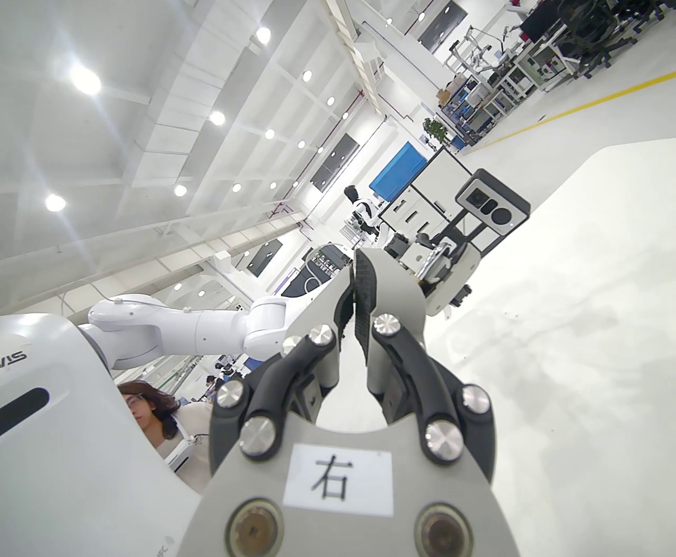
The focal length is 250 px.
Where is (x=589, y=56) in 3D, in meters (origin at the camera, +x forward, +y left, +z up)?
(2.573, -2.823, 2.357)

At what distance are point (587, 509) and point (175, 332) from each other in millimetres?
584

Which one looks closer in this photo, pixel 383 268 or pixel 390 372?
pixel 390 372

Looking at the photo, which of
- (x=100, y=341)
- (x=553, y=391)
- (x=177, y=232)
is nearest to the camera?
(x=553, y=391)

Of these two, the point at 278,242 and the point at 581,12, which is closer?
the point at 581,12

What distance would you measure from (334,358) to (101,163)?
13.173 ft

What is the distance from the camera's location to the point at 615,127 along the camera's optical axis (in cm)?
162.7

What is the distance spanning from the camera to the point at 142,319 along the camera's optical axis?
44.9cm

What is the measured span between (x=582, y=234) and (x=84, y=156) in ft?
13.139

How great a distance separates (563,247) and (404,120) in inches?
242.95

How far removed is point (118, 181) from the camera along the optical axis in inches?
117.33

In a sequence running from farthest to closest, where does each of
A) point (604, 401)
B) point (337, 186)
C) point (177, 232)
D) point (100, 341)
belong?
point (337, 186) > point (177, 232) > point (100, 341) > point (604, 401)

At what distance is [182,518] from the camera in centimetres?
29.1

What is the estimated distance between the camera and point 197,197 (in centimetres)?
418.5

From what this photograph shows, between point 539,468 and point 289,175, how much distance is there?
250.63 inches

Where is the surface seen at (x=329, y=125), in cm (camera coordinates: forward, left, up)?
(579.8, 23.6, 320.3)

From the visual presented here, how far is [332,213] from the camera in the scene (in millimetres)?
5704

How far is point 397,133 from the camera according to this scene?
5.596m

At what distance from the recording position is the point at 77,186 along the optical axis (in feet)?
8.674

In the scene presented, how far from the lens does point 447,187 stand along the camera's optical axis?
6.163 feet

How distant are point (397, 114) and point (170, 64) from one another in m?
4.492

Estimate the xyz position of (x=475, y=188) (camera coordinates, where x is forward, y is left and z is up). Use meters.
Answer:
(0.241, -0.130, 0.073)

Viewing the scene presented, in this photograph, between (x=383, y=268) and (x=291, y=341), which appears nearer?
(x=291, y=341)
